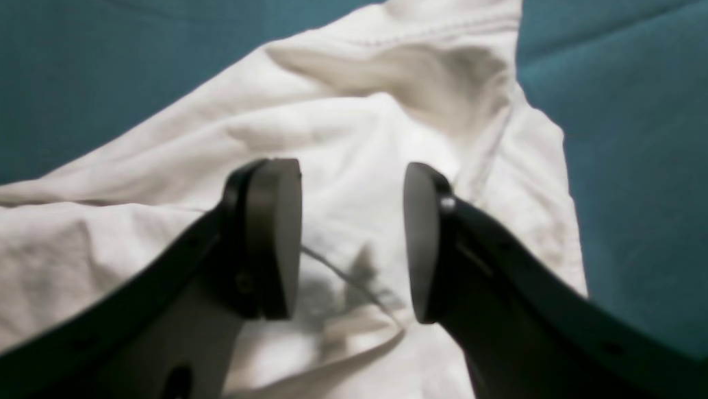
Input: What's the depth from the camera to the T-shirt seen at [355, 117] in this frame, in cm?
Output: It's about 17.0 cm away.
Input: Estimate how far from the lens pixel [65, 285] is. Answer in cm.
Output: Roughly 15.9 cm from the viewpoint.
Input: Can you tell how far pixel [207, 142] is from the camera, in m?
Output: Estimated at 0.169 m.
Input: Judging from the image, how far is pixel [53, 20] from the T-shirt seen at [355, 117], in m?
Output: About 0.182 m, straight-line.
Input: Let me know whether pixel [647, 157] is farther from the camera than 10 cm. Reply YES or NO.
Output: YES
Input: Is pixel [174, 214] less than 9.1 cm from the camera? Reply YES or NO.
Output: NO
